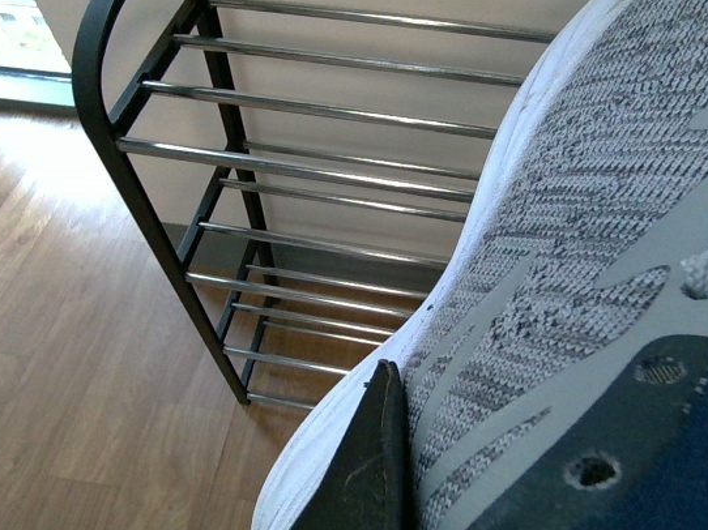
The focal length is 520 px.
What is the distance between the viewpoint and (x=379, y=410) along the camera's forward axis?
0.08 metres

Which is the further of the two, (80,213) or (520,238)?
(80,213)

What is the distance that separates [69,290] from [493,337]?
0.88 m

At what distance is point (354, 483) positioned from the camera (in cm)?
6.7

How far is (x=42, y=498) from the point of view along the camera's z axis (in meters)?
0.65

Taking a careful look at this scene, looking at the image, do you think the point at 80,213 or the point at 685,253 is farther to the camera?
the point at 80,213

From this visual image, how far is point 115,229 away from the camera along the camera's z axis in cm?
89.6

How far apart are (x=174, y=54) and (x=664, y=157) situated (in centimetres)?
36.6

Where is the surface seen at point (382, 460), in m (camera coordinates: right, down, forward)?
(0.004, 0.027, 0.071)

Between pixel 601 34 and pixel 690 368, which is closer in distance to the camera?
pixel 690 368

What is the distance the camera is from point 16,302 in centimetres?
81.7

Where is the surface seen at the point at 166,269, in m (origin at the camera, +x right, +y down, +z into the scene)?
(-0.161, 0.004, 0.447)

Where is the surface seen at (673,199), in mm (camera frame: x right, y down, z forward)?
(52, -11, 84)

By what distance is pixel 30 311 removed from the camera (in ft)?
2.64

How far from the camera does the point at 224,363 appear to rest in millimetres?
615

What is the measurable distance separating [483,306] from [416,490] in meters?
0.04

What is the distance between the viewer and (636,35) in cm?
12.1

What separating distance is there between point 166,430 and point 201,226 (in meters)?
0.35

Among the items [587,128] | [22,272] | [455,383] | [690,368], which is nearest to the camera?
[690,368]

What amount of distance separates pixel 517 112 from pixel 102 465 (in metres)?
0.71

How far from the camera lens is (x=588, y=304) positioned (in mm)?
79

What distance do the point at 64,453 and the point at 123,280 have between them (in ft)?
0.89

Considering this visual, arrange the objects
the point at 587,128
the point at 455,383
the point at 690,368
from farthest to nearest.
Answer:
the point at 587,128
the point at 455,383
the point at 690,368
